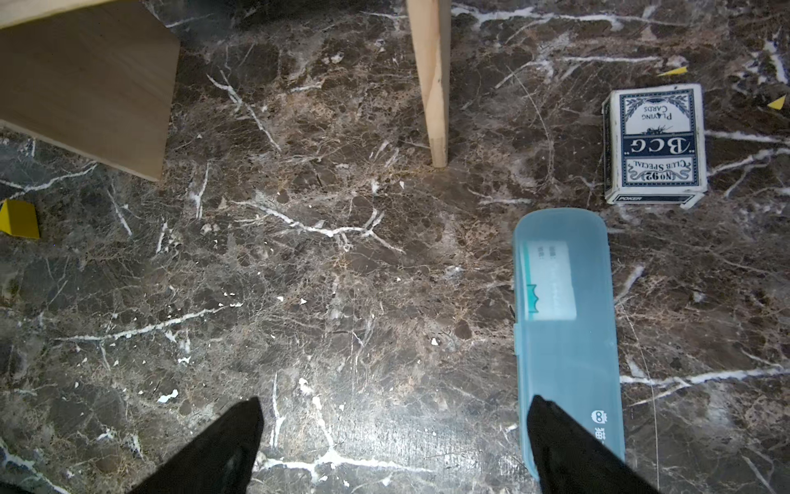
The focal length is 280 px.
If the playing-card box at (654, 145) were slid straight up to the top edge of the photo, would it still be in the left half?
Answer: no
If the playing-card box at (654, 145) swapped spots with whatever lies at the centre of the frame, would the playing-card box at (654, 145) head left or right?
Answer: left
